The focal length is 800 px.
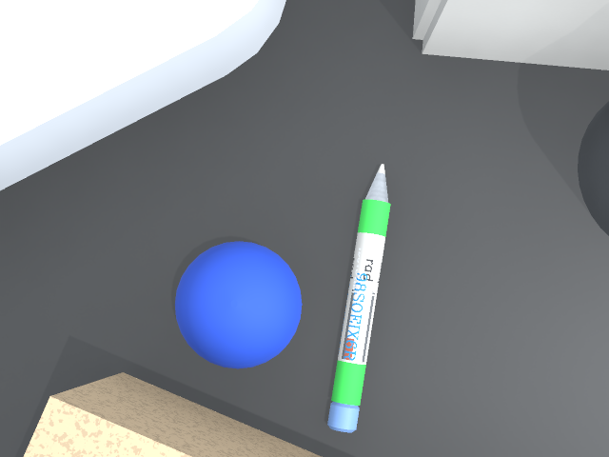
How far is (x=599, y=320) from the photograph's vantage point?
0.258 m

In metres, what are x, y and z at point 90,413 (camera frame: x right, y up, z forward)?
(-0.048, -0.041, 0.178)

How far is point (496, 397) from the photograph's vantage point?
0.838ft

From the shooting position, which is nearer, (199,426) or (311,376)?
(199,426)

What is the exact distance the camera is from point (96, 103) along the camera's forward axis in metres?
0.231

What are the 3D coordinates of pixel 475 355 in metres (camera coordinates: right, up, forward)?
(0.055, -0.041, 0.257)

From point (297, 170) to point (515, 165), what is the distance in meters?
0.072

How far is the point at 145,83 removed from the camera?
0.774 feet

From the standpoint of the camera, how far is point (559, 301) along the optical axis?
0.849 feet

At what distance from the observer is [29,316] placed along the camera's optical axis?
25.7 centimetres

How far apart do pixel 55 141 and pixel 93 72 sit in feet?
0.103

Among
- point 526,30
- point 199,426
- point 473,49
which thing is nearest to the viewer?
point 199,426

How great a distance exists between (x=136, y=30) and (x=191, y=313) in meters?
0.101

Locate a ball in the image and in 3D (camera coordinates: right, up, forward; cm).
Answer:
(238,305), at (-1.8, -2.1, 22.0)

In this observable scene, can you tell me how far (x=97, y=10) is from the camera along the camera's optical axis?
0.265 metres

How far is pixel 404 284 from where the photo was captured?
25.9 cm

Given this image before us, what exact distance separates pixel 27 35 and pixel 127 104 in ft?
0.160

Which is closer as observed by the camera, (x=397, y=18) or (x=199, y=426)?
(x=199, y=426)
